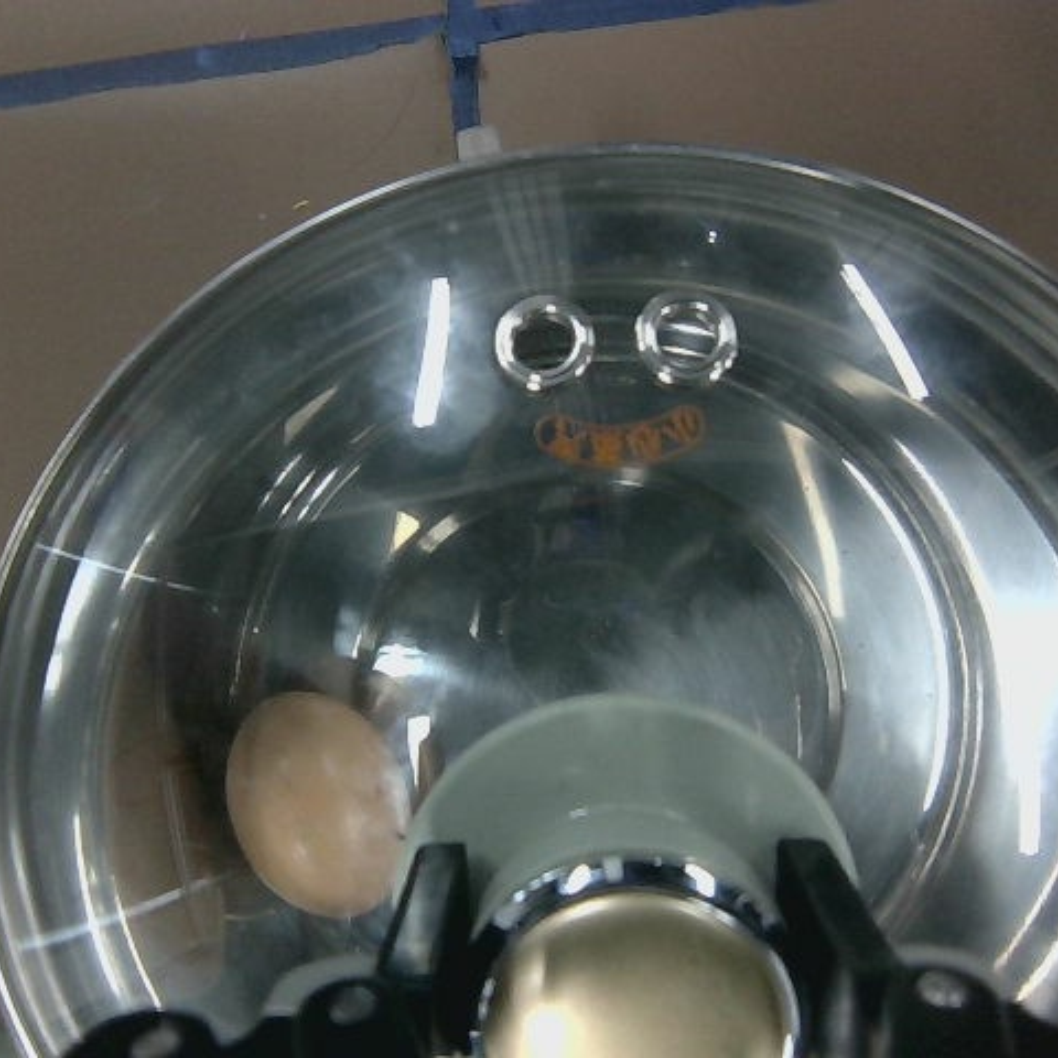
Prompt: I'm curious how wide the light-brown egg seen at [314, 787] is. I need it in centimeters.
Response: 4 centimeters

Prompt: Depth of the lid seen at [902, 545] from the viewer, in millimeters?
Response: 230 millimeters

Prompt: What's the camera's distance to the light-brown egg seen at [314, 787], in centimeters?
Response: 24 centimeters

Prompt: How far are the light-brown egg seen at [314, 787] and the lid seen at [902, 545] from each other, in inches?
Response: 6 inches

